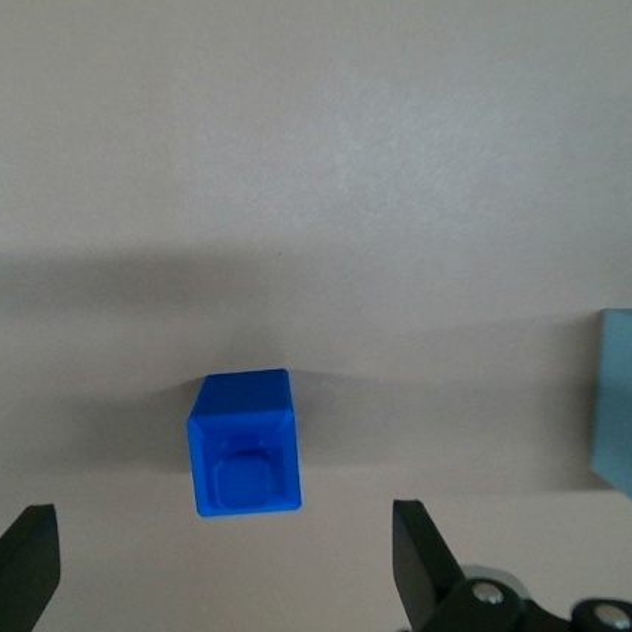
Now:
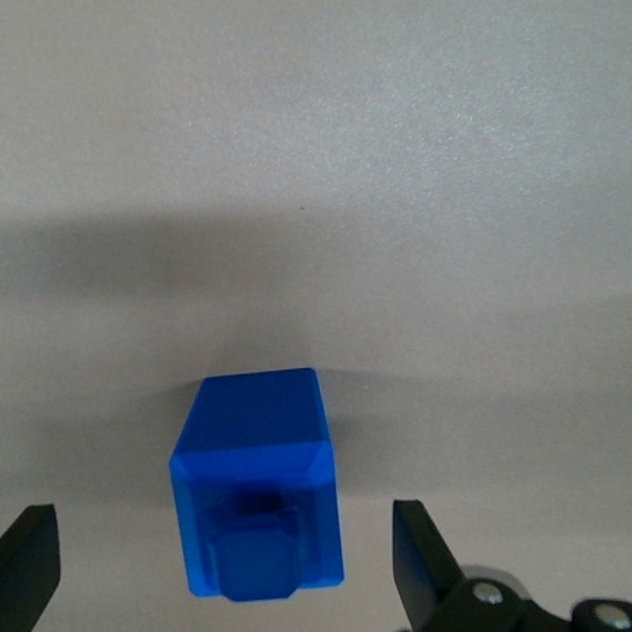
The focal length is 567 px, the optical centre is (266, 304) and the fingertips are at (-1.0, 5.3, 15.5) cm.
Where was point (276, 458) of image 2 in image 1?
[257, 419]
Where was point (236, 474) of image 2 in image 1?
[232, 429]
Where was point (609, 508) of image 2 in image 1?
[501, 476]
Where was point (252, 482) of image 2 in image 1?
[242, 435]
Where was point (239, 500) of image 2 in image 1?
[233, 446]
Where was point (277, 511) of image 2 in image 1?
[258, 452]
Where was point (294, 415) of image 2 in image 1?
[271, 395]
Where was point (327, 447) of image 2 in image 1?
[291, 414]
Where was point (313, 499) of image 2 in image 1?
[281, 451]
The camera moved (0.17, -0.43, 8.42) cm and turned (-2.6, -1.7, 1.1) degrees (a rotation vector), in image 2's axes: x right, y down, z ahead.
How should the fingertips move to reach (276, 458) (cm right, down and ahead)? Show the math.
In image 1: (257, 419)
Lens distortion: small
Without the rotation = (257, 419) rotated by (2.6, 1.7, -1.1) degrees = (276, 392)
Shift in y = 392 - 458 = -66 px
Pixels from centre = 392 - 304 = 88 px
Depth = (focal length * move down - pixels from centre * move ahead) / shift = (567 * (-0.43) - 88 * 8.42) / (-66) = (-243.81 - 740.96) / (-66) = -984.77 / (-66) = 14.9 cm
Right of the camera = (x - centre x) * depth / focal length = (276 - 266) * 14.9 / 567 = 0.3 cm
Down from the camera = (y - centre y) * depth / focal length = (458 - 304) * 14.9 / 567 = 4.0 cm
Offset = (right, down, depth) - fingertips = (0.3, 4.0, 14.9) - (-1.0, 5.3, 15.5) = (1.3, -1.3, -0.6) cm
Is that point where the fingertips would close? maybe
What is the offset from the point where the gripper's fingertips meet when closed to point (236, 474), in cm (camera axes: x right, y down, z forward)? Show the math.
In image 1: (232, 429)
Lens distortion: small
Without the rotation = (232, 429) rotated by (2.6, 1.7, -1.1) degrees = (251, 403)
Shift in y = 403 - 474 = -71 px
Pixels from centre = 403 - 304 = 99 px
Depth = (focal length * move down - pixels from centre * move ahead) / shift = (567 * (-0.43) - 99 * 8.42) / (-71) = (-243.81 - 833.58) / (-71) = -1077.39 / (-71) = 15.2 cm
Right of the camera = (x - centre x) * depth / focal length = (236 - 266) * 15.2 / 567 = -0.8 cm
Down from the camera = (y - centre y) * depth / focal length = (474 - 304) * 15.2 / 567 = 4.6 cm
Offset = (right, down, depth) - fingertips = (-0.8, 4.6, 15.2) - (-1.0, 5.3, 15.5) = (0.2, -0.7, -0.3) cm
Is that point where the fingertips would close? yes
